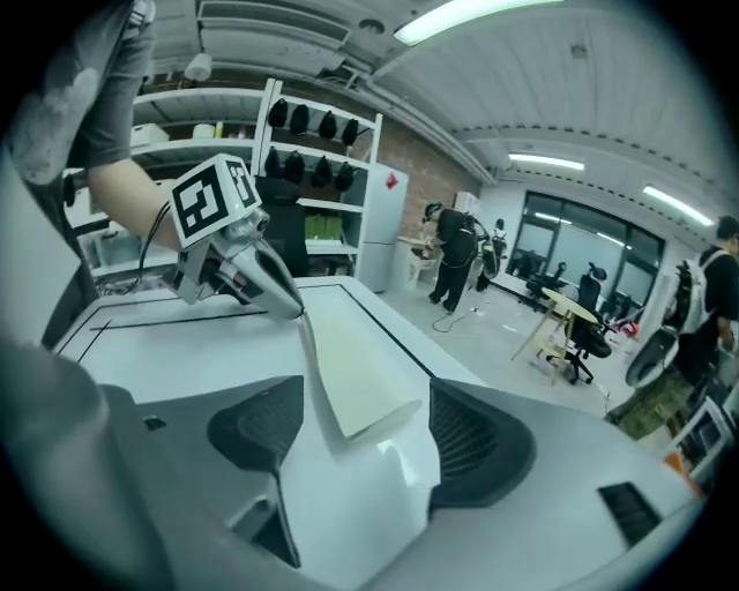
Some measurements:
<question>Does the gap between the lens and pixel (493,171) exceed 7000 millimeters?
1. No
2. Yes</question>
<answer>1. No</answer>
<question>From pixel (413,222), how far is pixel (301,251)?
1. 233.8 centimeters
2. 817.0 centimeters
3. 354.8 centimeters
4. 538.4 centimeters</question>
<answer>1. 233.8 centimeters</answer>
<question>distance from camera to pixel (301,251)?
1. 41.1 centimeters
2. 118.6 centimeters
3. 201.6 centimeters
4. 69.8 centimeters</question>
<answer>2. 118.6 centimeters</answer>
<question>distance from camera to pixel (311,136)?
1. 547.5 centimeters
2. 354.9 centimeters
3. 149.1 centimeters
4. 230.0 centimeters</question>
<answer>3. 149.1 centimeters</answer>
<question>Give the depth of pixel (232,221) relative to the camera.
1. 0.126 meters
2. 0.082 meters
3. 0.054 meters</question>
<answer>1. 0.126 meters</answer>
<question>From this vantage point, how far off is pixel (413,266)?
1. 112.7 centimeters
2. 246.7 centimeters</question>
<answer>2. 246.7 centimeters</answer>
